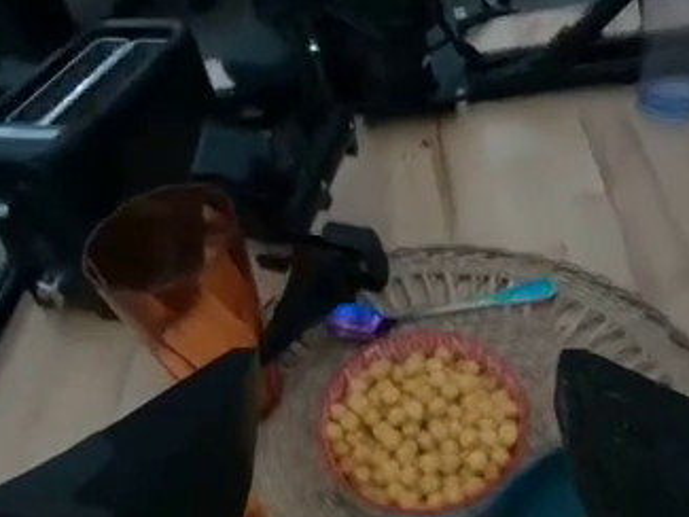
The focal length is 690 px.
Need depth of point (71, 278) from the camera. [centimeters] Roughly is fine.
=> Maybe 57 centimeters.
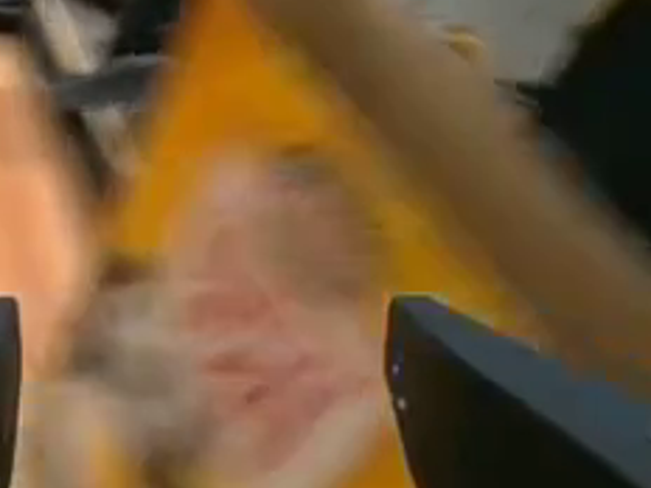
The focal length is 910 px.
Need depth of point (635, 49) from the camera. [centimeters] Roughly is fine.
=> Maybe 225 centimeters.
